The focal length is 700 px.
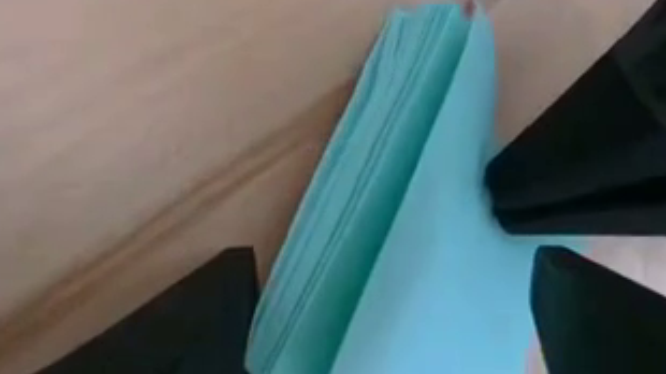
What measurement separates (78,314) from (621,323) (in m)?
0.062

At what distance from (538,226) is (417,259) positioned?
3.1 centimetres

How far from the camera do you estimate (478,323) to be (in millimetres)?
138

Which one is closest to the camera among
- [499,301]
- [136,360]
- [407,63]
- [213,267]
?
[136,360]

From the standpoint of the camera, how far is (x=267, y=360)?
0.331 ft

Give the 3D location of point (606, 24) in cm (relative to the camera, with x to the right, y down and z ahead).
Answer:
(6.9, -4.1, 17.4)

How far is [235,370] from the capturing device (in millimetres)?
92

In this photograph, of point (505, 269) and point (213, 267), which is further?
point (505, 269)

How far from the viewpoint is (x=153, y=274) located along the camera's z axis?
86mm

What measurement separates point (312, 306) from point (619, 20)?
12.2cm

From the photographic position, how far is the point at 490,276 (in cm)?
14.1

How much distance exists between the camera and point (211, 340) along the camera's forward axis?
0.263 feet

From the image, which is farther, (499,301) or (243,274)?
(499,301)

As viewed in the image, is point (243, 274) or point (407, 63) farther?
point (407, 63)

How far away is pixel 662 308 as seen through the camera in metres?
0.083

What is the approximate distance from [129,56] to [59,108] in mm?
11

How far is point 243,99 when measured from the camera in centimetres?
9.6

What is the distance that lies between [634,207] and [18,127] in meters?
0.114

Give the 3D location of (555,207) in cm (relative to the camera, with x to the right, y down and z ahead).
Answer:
(4.4, 0.4, 14.0)

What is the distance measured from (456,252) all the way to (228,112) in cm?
5.8

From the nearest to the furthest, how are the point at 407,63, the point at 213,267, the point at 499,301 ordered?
the point at 213,267 < the point at 407,63 < the point at 499,301

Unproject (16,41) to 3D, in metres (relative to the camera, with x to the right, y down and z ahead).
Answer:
(-0.034, -0.015, 0.073)

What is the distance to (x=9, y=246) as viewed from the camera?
2.91 inches
